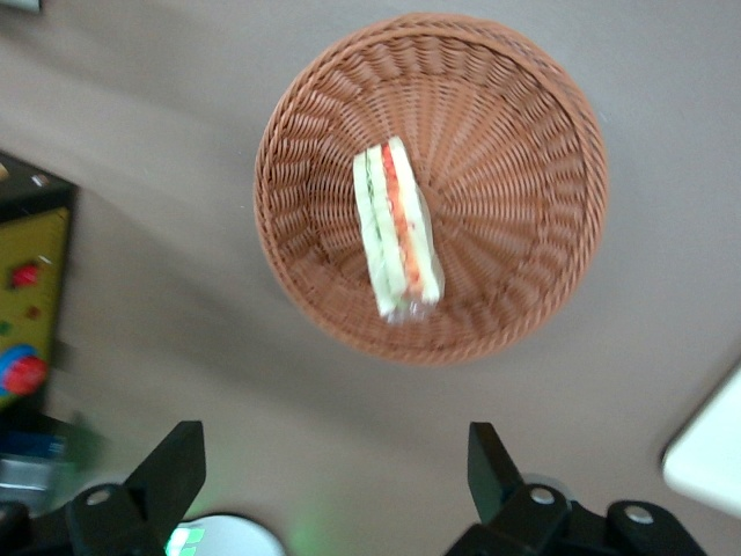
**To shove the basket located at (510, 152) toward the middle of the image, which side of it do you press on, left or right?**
Right

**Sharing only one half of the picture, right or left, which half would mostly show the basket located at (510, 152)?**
Right

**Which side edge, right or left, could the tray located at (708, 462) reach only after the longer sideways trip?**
Left

